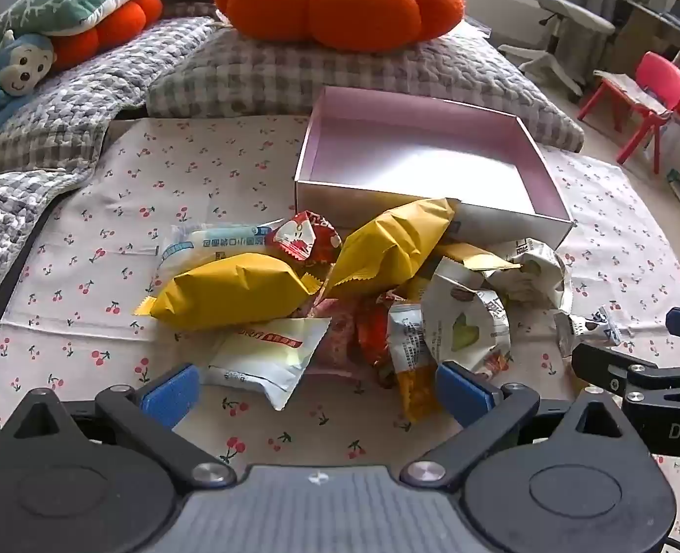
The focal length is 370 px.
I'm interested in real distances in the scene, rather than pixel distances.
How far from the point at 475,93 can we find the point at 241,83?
309 millimetres

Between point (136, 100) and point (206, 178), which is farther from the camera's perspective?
point (136, 100)

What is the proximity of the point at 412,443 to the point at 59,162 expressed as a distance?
0.473m

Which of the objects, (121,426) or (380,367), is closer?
(121,426)

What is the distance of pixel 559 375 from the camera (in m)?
0.243

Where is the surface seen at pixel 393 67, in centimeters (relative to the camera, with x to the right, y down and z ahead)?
(7.4, -27.3, 42.1)

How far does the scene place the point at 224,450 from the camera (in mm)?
203

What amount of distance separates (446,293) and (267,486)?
0.163m

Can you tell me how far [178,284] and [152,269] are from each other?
0.294 feet

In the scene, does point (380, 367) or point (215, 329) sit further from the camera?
point (215, 329)

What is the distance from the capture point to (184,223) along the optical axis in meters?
0.315

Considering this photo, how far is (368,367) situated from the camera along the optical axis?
0.230m

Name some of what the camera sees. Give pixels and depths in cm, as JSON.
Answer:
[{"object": "grey checked quilted pillow", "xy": [369, 73], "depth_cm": 41.8}, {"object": "red label strip", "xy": [284, 340], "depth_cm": 22.5}]

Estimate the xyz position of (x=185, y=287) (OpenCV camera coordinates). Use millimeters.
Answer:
(-98, 7, 217)

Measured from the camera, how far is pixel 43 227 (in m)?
0.292

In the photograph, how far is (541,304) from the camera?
247 millimetres

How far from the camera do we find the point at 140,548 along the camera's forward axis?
3.6 cm

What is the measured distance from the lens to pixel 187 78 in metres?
0.395
